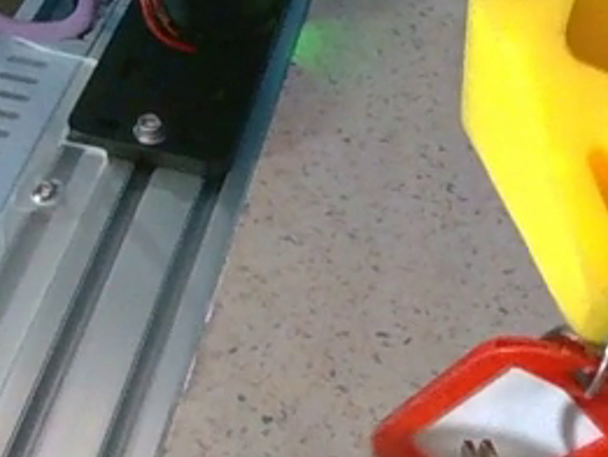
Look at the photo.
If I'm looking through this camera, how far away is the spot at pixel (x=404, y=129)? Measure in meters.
About 0.439 m.
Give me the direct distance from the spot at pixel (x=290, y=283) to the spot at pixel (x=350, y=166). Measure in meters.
I get 0.070 m.
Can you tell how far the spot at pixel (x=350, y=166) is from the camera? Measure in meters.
Approximately 0.422 m.
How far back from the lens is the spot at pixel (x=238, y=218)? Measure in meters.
0.400 m or so.
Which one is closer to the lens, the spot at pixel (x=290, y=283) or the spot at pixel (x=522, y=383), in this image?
Looks like the spot at pixel (x=522, y=383).
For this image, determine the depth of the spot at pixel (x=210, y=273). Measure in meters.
It's roughly 0.381 m from the lens.
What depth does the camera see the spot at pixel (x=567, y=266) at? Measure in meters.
It's about 0.088 m away.
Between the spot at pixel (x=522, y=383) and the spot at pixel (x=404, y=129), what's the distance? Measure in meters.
approx 0.372 m
